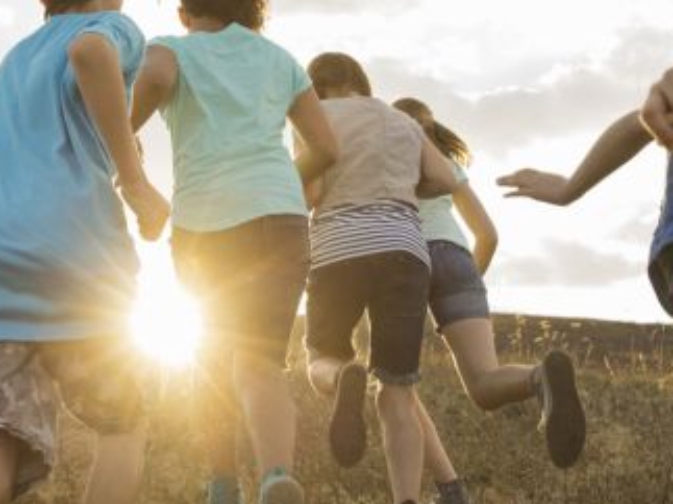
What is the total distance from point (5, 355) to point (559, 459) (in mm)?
2557

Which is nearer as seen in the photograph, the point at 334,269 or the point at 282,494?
the point at 282,494

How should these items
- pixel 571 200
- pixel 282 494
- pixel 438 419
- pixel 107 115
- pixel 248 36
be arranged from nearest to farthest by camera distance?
1. pixel 571 200
2. pixel 107 115
3. pixel 282 494
4. pixel 248 36
5. pixel 438 419

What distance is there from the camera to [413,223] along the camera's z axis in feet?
18.4

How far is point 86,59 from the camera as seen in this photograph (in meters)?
3.48

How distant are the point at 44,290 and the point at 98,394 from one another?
1.20 ft

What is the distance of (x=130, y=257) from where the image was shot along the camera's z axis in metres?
3.67

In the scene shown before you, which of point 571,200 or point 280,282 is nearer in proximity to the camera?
point 571,200

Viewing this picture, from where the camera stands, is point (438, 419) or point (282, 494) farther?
point (438, 419)

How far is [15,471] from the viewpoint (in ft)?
11.2

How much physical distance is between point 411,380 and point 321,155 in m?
1.08

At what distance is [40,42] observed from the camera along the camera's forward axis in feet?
12.3

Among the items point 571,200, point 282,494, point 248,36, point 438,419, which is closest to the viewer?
point 571,200

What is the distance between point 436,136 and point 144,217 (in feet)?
10.4

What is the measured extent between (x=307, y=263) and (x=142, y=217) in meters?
1.27

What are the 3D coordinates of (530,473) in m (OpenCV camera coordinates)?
(1.07, 1.23, 6.90)

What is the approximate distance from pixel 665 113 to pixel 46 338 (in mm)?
2159

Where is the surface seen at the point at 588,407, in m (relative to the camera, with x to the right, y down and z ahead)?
(1.72, 1.06, 8.51)

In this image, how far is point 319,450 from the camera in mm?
7290

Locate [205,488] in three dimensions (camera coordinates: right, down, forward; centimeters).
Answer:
(-71, 126, 652)

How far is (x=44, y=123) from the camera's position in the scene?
3.60m

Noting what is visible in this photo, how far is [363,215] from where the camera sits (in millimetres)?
5501

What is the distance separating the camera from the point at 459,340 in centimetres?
603
